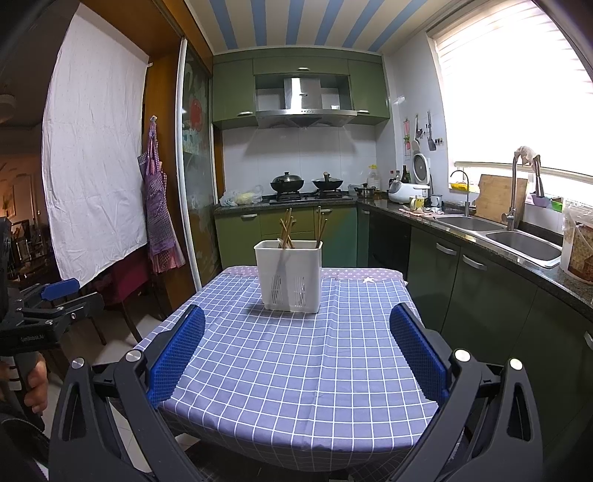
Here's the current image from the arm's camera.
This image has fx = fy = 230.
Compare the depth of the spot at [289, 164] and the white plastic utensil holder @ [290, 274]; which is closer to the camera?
The white plastic utensil holder @ [290, 274].
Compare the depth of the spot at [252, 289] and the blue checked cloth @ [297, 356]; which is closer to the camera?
The blue checked cloth @ [297, 356].
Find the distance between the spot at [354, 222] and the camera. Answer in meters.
2.025 meters.
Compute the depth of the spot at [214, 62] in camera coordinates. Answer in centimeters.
161.8 centimeters.
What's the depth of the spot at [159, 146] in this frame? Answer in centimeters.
123.6 centimeters.
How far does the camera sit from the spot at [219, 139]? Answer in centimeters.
216.0 centimeters.
